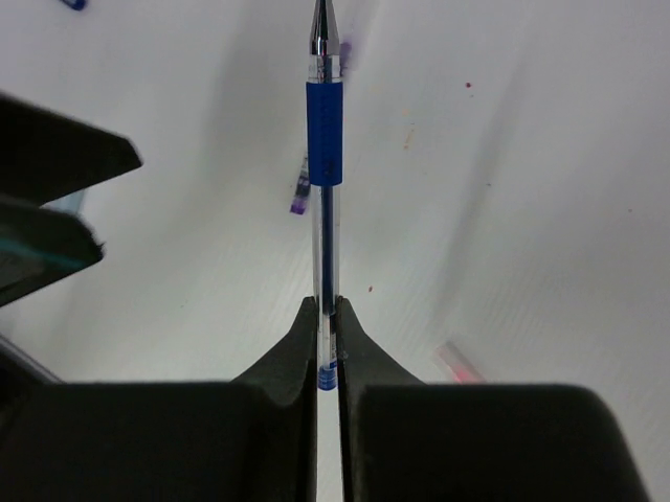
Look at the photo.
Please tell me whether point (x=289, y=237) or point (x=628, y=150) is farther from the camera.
point (x=289, y=237)
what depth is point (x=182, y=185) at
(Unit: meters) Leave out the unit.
0.303
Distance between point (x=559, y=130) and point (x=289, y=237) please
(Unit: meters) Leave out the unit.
0.176
